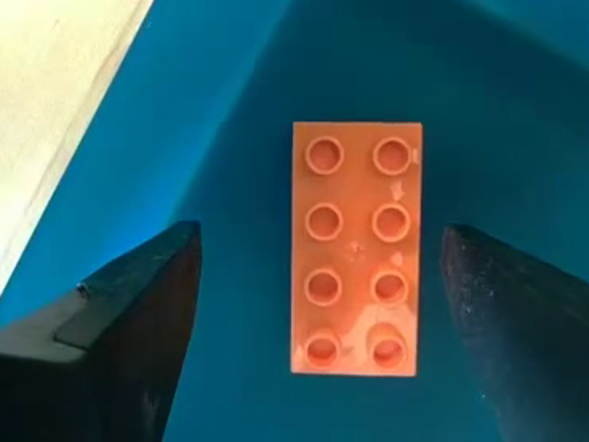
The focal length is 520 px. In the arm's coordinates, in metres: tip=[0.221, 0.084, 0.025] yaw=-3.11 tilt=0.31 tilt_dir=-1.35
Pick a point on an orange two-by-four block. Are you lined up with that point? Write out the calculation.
Orange two-by-four block: pixel (356, 175)
Spot straight below the gripper: (330, 239)
Offset right in the picture ≈ 0.005 m
Offset up in the picture ≈ 0.015 m
Picture right, in the arm's axes = (cos(yaw), sin(yaw)) = (cos(-3.11), sin(-3.11)) = (-1.000, -0.032)
Picture up, in the arm's axes = (-sin(yaw), cos(yaw)) = (0.032, -1.000)
Move = offset right × picture right + offset up × picture up = 0.005 × (-1.000, -0.032) + 0.015 × (0.032, -1.000) = (-0.005, -0.015) m
New position = tip + move = (0.221, 0.084) + (-0.005, -0.015) = (0.216, 0.069) m
Length of the move = √((-0.005)² + (-0.015)²) = 0.016 m
Lined up (within 0.02 m)? 0.016 < 0.02, so yes
